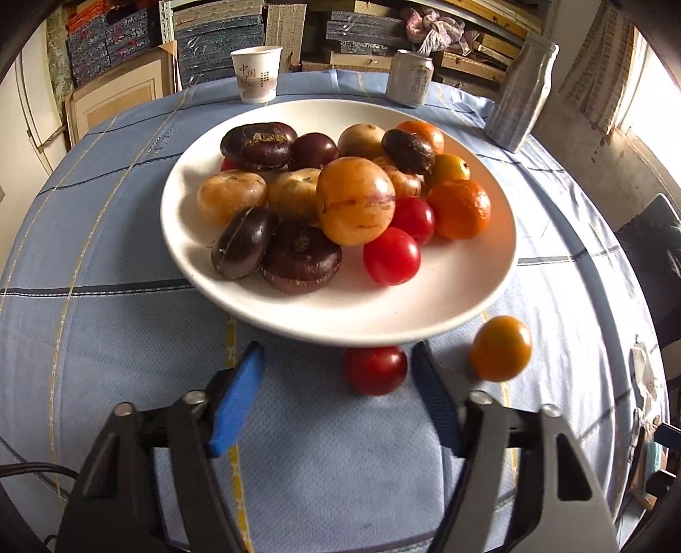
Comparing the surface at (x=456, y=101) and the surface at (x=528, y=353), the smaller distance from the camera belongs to the surface at (x=528, y=353).
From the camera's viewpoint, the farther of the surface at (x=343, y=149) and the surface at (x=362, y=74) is the surface at (x=362, y=74).
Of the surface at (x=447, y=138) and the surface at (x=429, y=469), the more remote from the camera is the surface at (x=447, y=138).
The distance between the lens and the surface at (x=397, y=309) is 5.3 inches.
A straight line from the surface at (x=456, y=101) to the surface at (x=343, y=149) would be 15.7 inches long.
